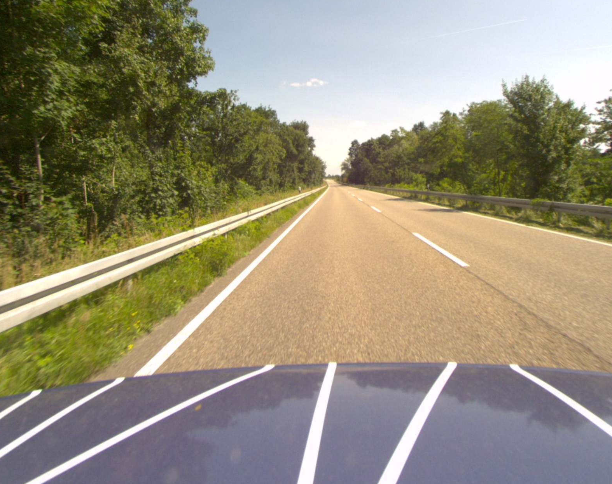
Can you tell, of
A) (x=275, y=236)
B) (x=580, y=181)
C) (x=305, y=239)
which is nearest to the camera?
(x=305, y=239)

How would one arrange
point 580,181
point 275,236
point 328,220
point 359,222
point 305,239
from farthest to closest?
1. point 580,181
2. point 328,220
3. point 359,222
4. point 275,236
5. point 305,239

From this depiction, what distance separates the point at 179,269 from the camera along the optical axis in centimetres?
583

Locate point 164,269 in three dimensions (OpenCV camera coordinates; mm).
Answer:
(-2121, 376, 5623)

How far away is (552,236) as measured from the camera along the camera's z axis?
31.1ft

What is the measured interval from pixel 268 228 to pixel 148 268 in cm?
632

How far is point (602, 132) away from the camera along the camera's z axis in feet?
37.4

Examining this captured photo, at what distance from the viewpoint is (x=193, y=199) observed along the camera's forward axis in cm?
1354

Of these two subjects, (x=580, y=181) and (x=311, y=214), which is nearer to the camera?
(x=311, y=214)

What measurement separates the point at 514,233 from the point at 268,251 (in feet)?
24.0

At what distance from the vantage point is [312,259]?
7898 mm

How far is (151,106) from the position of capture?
35.5 ft

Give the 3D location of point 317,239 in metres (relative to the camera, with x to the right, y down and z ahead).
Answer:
(0.33, -0.12, 10.71)

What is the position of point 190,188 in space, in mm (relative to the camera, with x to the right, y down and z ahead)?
(-4303, -2050, 13387)

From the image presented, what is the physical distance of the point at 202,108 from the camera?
38.7 ft

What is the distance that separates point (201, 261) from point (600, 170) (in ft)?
68.5

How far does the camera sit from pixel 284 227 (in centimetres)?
1368

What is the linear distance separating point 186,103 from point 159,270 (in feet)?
28.4

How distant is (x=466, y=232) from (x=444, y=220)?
3.33 m

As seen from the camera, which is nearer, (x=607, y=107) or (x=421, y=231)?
(x=421, y=231)

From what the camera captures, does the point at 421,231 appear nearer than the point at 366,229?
Yes

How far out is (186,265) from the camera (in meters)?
6.12

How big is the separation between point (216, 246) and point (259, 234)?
297cm
